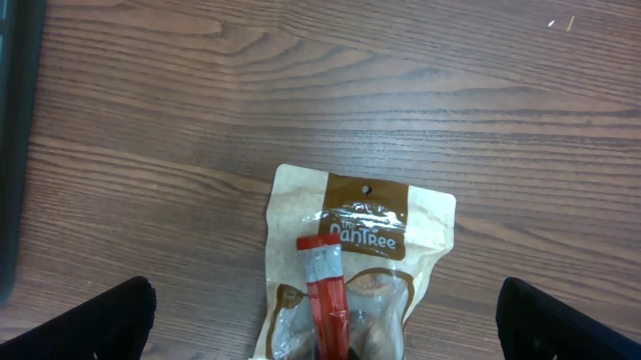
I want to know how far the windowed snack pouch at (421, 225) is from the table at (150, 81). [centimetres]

About 25.4 centimeters

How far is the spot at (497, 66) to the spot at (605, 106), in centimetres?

About 10.2 centimeters

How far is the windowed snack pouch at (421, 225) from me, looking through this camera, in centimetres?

About 26.8 centimeters

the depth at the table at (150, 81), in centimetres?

About 26.9 centimeters

